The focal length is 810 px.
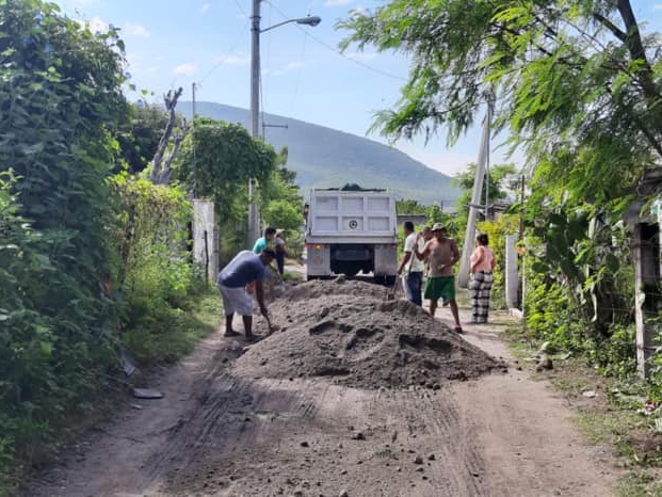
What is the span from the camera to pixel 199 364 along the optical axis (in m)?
9.26

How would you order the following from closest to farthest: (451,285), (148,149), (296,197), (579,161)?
(579,161) → (451,285) → (148,149) → (296,197)

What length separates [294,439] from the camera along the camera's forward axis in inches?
237

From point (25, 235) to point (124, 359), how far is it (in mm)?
2981

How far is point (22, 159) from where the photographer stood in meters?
6.08

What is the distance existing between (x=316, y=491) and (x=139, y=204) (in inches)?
267

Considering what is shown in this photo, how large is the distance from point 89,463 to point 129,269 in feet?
16.5

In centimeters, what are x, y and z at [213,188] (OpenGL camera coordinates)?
(-360, 185, -2495)

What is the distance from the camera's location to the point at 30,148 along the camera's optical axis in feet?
19.5

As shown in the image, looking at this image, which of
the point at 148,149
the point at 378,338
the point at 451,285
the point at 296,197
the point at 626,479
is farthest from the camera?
the point at 296,197

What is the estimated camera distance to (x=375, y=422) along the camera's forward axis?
663 centimetres

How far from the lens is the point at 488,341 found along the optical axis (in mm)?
11311

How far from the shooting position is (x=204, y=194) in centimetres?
2512

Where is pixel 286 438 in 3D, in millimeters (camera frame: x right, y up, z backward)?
(-333, -1420, -6045)

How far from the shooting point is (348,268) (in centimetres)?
2018

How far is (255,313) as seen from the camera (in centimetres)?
1415

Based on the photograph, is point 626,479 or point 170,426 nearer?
point 626,479

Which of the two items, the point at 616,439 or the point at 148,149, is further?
the point at 148,149

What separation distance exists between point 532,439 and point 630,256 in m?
2.67

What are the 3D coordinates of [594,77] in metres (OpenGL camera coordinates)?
(1.73, 1.12, -5.25)

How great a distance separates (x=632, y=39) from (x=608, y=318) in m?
3.79

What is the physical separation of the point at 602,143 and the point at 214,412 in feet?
12.6

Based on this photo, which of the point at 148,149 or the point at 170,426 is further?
the point at 148,149
